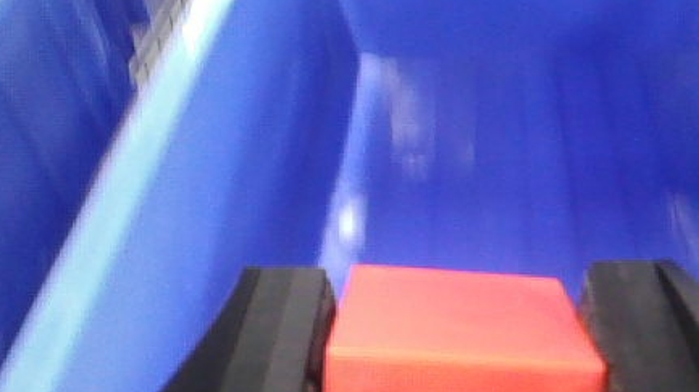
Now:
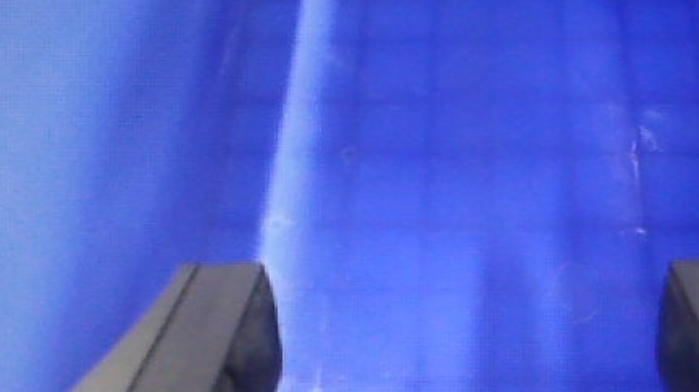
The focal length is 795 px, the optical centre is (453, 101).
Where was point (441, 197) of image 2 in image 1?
[442, 231]
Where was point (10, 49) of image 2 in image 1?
[219, 82]
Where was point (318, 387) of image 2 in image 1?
hidden
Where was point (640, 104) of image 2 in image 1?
[576, 176]
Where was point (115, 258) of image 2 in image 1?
[244, 228]
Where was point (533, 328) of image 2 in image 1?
hidden
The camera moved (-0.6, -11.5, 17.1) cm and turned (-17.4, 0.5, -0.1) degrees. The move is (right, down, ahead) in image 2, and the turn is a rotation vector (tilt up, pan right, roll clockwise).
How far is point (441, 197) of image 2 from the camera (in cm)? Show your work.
Same point in image 1: (442, 231)
Lens distortion: small
Corrected for the turn = (442, 231) rotated by (17.4, -0.5, 0.1) degrees = (435, -12)
Disparity in y = -12 - 197 = -209 px
Pixels from centre = -12 - 101 = -113 px
Depth = (focal length * move down - pixels from centre * move ahead) / disparity = (795 * (-11.5) - (-113) * 17.1) / (-209) = (-9142.5 - (-1932.3)) / (-209) = -7210.2 / (-209) = 34.5 cm
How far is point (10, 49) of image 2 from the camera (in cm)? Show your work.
Same point in image 1: (219, 82)
Lens distortion: small
Corrected for the turn = (219, 82) rotated by (17.4, -0.5, 0.1) degrees = (198, -170)
Disparity in y = -170 - 49 = -219 px
Pixels from centre = -170 - 101 = -271 px
Depth = (focal length * move down - pixels from centre * move ahead) / disparity = (795 * (-11.5) - (-271) * 17.1) / (-219) = (-9142.5 - (-4634.1)) / (-219) = -4508.4 / (-219) = 20.6 cm
